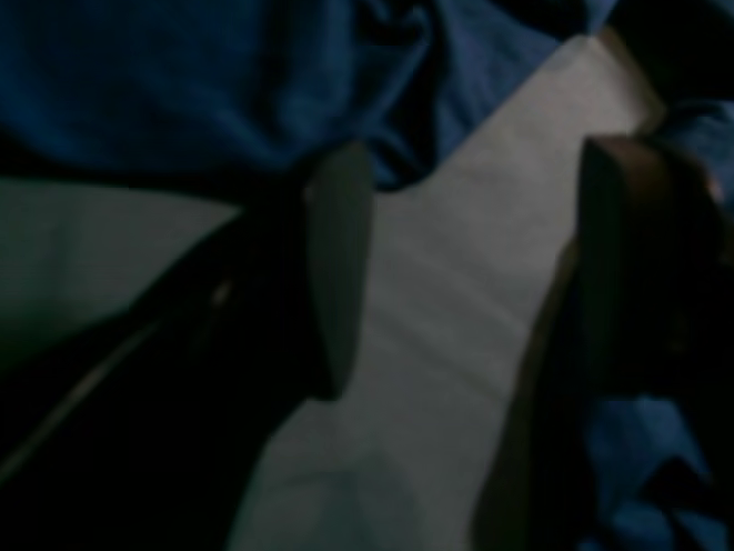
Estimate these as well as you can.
The depth at pixel <664, 417> is 17.1cm.
Relative to the camera, pixel <231, 284> sits at a depth of 8.1cm.
Pixel <472, 40> is at a depth of 18.4cm.
